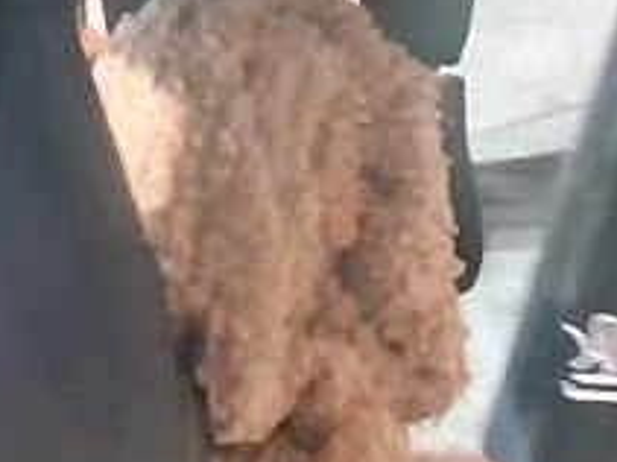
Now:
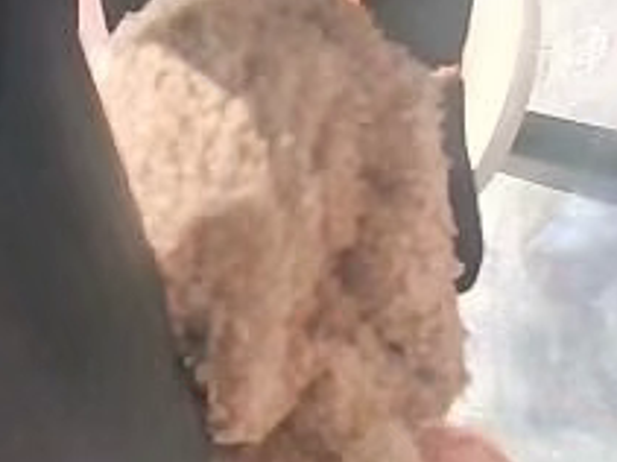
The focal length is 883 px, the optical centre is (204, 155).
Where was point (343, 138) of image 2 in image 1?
moved
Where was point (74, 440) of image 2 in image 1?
on the gripper
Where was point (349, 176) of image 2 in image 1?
moved
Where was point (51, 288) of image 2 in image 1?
on the gripper
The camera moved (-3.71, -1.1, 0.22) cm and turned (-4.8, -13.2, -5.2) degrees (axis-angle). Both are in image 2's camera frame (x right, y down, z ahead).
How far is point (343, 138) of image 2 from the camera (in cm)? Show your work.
Same point in image 1: it moved, so can't triangulate
Depth by eye ≈ 7.8 cm
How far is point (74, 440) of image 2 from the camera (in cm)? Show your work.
Same point in image 1: it moves with the camera, so can't triangulate
Depth by eye ≈ 6.1 cm
